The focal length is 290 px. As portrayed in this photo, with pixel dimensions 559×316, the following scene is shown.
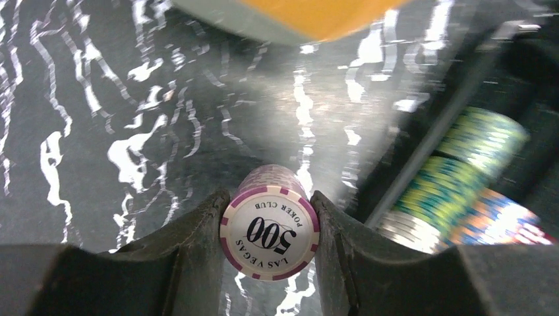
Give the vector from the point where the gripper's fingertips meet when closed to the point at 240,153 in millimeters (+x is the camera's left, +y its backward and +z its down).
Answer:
(22, -56, -23)

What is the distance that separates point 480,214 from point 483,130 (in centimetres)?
5.6

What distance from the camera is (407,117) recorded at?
210 millimetres

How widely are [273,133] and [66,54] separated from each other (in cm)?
14.7

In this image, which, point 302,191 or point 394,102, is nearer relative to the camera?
point 302,191

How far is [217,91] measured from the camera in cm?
19.7

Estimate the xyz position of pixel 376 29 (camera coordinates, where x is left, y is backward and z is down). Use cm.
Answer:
(-7.1, -19.7, -9.1)

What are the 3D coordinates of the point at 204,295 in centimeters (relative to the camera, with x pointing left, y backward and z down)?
(2.3, -9.2, 4.4)

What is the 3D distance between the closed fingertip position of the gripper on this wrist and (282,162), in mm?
63

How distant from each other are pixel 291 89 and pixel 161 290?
0.17 metres

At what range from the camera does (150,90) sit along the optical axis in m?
0.19

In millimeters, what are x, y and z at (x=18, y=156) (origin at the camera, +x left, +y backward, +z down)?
(178, -195, -3)

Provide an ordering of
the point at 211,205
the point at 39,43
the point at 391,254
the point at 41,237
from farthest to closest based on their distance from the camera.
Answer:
the point at 41,237 > the point at 39,43 > the point at 211,205 > the point at 391,254

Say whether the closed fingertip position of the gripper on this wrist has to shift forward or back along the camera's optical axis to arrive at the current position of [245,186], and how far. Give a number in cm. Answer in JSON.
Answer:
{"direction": "back", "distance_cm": 2.8}

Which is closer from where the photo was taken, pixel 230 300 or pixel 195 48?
pixel 195 48

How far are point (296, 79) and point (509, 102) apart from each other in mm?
152

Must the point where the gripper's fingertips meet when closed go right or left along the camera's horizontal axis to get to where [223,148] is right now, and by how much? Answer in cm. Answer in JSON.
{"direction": "left", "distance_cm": 3.4}

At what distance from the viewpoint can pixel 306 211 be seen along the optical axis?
112 mm

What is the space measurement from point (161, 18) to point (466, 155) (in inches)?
8.36

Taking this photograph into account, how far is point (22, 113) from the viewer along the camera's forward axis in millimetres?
191

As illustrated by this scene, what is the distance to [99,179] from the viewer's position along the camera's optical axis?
0.663ft

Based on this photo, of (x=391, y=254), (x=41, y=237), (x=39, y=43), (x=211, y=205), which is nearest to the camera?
(x=391, y=254)

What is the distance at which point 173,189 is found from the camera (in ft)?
0.68

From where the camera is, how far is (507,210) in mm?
179

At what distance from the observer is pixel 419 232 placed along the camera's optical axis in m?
0.18

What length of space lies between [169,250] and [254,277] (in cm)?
5.5

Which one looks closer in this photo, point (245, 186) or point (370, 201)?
point (245, 186)
